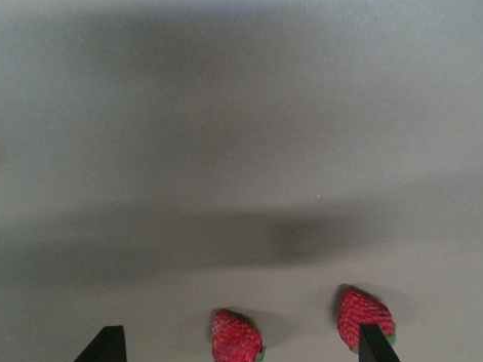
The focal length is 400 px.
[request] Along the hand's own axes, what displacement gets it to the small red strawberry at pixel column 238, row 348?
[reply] 0.2 inches to the left, 1.4 inches down, 2.1 inches forward
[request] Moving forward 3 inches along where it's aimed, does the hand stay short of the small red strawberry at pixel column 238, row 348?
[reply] no
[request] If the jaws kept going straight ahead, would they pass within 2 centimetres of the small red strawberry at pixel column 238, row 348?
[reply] no
